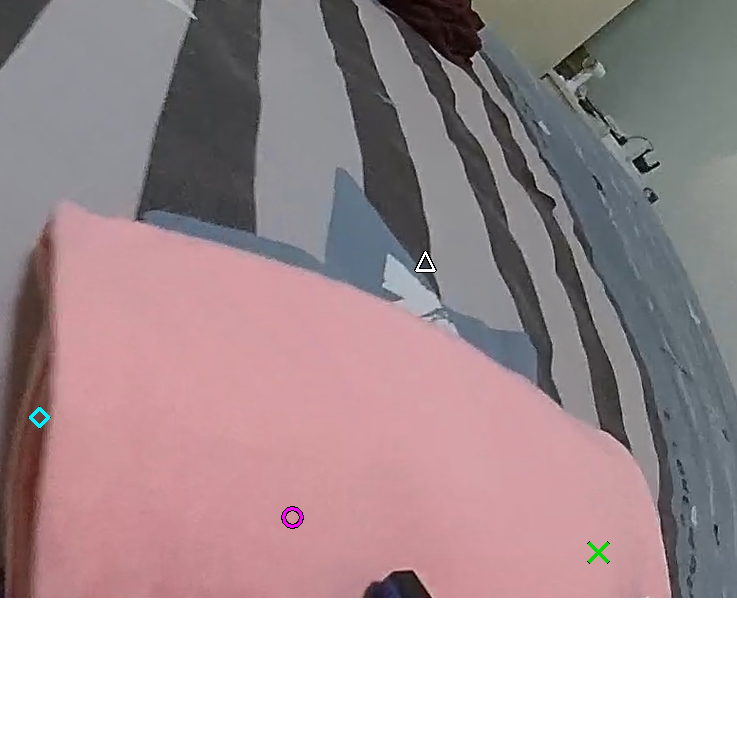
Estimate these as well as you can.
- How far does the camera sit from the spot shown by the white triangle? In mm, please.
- 272 mm
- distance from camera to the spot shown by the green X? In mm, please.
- 206 mm
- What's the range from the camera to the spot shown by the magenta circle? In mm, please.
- 111 mm
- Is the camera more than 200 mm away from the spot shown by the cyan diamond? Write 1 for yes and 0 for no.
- 0
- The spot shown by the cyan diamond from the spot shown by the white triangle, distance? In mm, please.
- 204 mm
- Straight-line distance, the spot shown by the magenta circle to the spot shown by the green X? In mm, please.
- 154 mm
